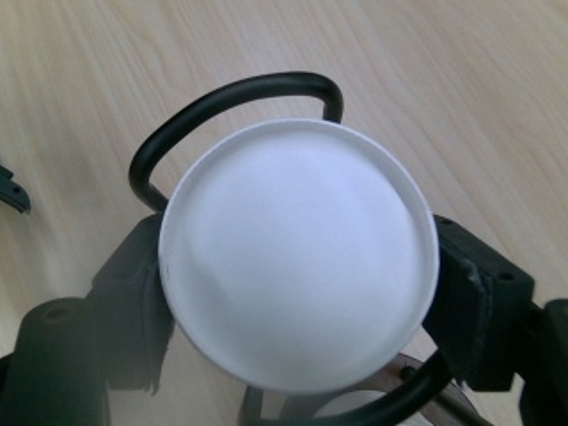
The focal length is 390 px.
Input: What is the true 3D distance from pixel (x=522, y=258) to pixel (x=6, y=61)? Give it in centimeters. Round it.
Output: Close to 35 cm.
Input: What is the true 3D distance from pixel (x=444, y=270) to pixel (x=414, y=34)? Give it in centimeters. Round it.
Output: Close to 22 cm.
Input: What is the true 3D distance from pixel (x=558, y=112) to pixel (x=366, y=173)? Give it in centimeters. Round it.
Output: Close to 22 cm.
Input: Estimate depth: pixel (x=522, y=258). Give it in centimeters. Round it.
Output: Around 22 cm.
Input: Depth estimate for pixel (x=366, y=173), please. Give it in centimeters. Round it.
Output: The depth is 8 cm.
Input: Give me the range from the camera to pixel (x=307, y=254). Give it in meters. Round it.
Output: Roughly 0.08 m.
